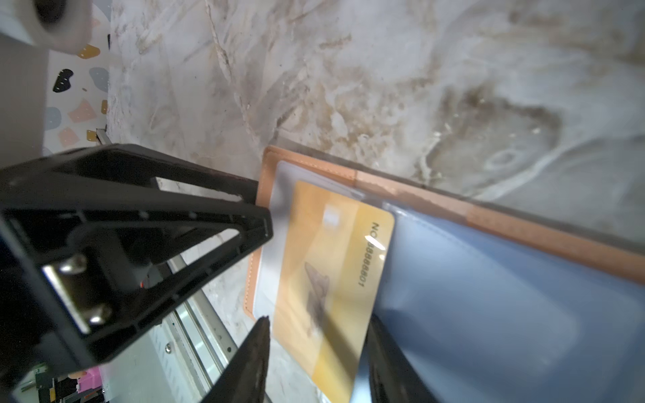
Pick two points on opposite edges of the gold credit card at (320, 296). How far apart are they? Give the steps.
Physical span ≈ 8.5 cm
Endpoints: (303, 368), (346, 196)
Span in the image = sqrt((346 - 303)^2 + (368 - 196)^2) = 177 px
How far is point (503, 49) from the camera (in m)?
0.071
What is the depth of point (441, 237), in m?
0.078
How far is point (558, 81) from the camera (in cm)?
6.4
